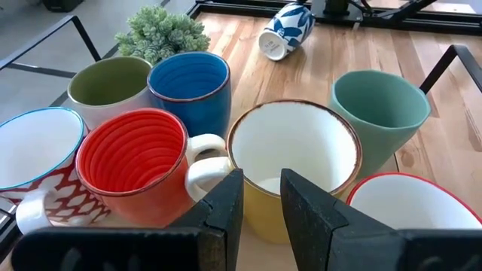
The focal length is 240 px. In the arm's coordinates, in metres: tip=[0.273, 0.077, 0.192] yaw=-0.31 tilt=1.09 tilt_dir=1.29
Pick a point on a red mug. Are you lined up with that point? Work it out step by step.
Red mug: at (135, 169)
Where the gripper would land if it went straight down: below the picture
Error right in the picture ~ -0.122 m
Error up in the picture ~ 0.079 m
Picture right, in the arm's axes = (cos(yaw), sin(yaw)) = (cos(-0.31), sin(-0.31)) = (0.952, -0.305)
Picture up, in the arm's axes = (-sin(yaw), cos(yaw)) = (0.305, 0.952)
Move = error right * picture right + error up * picture up = -0.122 * (0.952, -0.305) + 0.079 * (0.305, 0.952) = (-0.092, 0.112) m
Target = tip + move = (0.273, 0.077) + (-0.092, 0.112) = (0.181, 0.189) m
Length of the move = sqrt((-0.092)**2 + 0.112**2) = 0.145 m
Lined up (within 0.02 m)? 0.145 >= 0.02, so no
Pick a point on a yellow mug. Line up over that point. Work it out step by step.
Yellow mug: at (301, 139)
Where the gripper would land if it went straight down: below the picture
Error right in the picture ~ 0.036 m
Error up in the picture ~ 0.080 m
Picture right, in the arm's axes = (cos(yaw), sin(yaw)) = (cos(-0.31), sin(-0.31)) = (0.952, -0.305)
Picture up, in the arm's axes = (-sin(yaw), cos(yaw)) = (0.305, 0.952)
Move = error right * picture right + error up * picture up = 0.036 * (0.952, -0.305) + 0.080 * (0.305, 0.952) = (0.059, 0.065) m
Target = tip + move = (0.273, 0.077) + (0.059, 0.065) = (0.332, 0.142) m
Length of the move = sqrt(0.059**2 + 0.065**2) = 0.088 m
Lined up already (within 0.02 m)? 0.088 >= 0.02, so no
